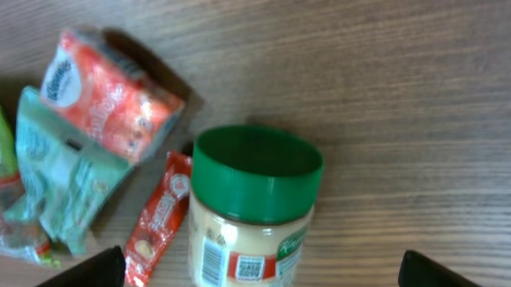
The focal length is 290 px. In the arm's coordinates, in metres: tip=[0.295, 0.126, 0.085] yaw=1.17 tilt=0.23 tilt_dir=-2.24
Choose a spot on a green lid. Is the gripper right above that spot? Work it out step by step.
Green lid: pixel (258, 166)
Spot straight below the gripper: (278, 212)
Offset right in the image ≈ -0.010 m
Offset up in the image ≈ 0.019 m
Image right, in the arm's axes = (cos(yaw), sin(yaw)) = (cos(1.17), sin(1.17)) = (0.390, 0.921)
Image up, in the arm's axes = (-sin(yaw), cos(yaw)) = (-0.921, 0.390)
Move = offset right · image right + offset up · image up = -0.010 · (0.390, 0.921) + 0.019 · (-0.921, 0.390) = (-0.021, -0.002) m
Goal = tip + move = (0.295, 0.126) + (-0.021, -0.002) = (0.274, 0.124) m
Distance to move = √((-0.021)² + (-0.002)²) = 0.021 m
Lined up (within 0.02 m)? 0.021 ≥ 0.02, so no
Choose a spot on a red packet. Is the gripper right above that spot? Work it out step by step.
Red packet: pixel (165, 208)
Spot straight below the gripper: (278, 212)
Offset right in the image ≈ -0.089 m
Offset up in the image ≈ -0.040 m
Image right, in the arm's axes = (cos(yaw), sin(yaw)) = (cos(1.17), sin(1.17)) = (0.390, 0.921)
Image up, in the arm's axes = (-sin(yaw), cos(yaw)) = (-0.921, 0.390)
Move = offset right · image right + offset up · image up = -0.089 · (0.390, 0.921) + (-0.040) · (-0.921, 0.390) = (0.002, -0.098) m
Goal = tip + move = (0.295, 0.126) + (0.002, -0.098) = (0.297, 0.028) m
Distance to move = √(0.002² + (-0.098)²) = 0.098 m
Lined up (within 0.02 m)? 0.098 ≥ 0.02, so no
